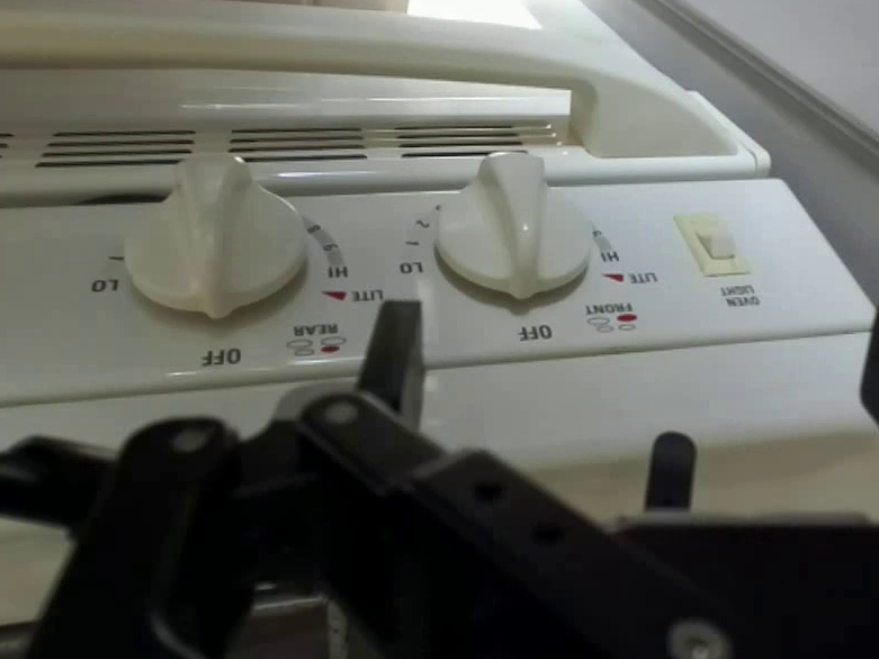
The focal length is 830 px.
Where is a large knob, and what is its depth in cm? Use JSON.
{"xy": [215, 252], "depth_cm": 22.5}
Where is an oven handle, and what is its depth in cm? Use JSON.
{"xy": [635, 117], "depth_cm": 32.1}
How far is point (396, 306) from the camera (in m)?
0.157
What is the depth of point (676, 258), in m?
0.278
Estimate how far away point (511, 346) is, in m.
0.239
